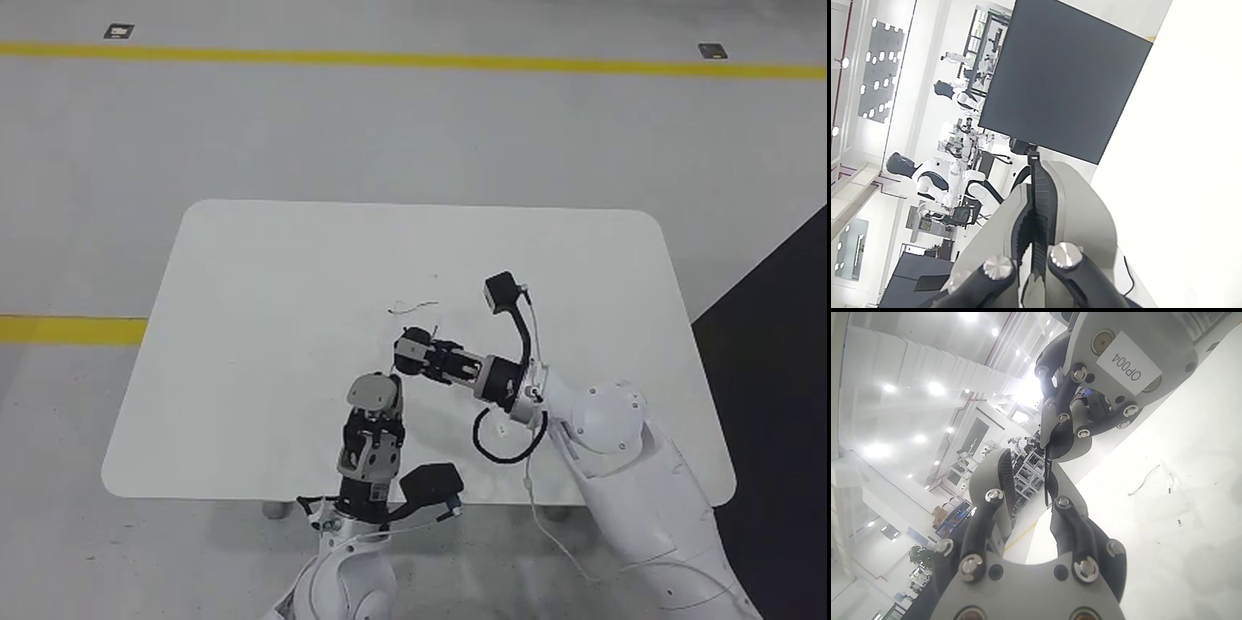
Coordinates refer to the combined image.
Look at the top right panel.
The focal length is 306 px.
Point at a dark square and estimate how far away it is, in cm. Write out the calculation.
Pixel: (1066, 78)
Edges: (1030, 143), (1087, 13)
Span in the image = √((1087 − 1030)² + (143 − 13)²) = 142 px
Real span ≈ 69.9 cm
Depth = focal length × real span ÷ span in the image = 306 × 69.9 ÷ 142 = 150.6 cm
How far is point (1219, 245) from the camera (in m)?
0.309
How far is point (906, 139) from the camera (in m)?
6.720
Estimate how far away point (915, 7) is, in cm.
613.8
